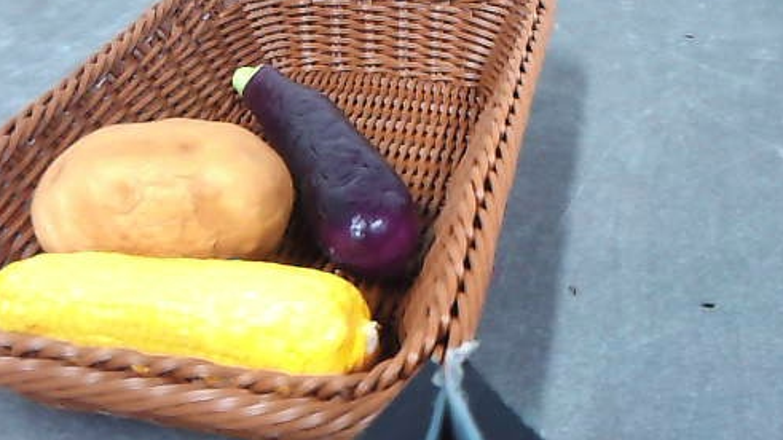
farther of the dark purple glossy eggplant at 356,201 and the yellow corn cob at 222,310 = dark purple glossy eggplant
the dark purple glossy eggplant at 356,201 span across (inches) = 1.3
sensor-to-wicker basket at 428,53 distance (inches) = 15.7
